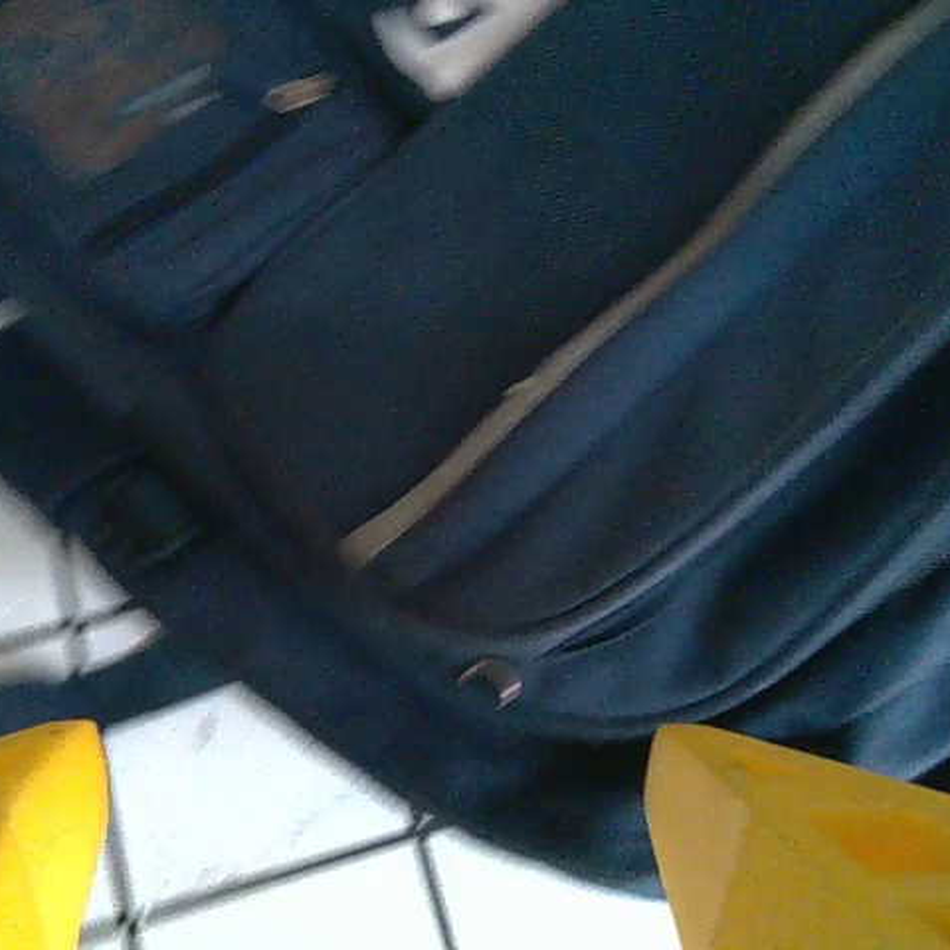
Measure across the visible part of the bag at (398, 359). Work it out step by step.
True size ~ 24.0 cm
Endpoints: (398, 58), (398, 792)
Size in pixels = 792 - 58 = 734 px
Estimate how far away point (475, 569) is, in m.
0.191
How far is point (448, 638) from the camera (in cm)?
19.1
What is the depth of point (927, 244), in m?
0.162
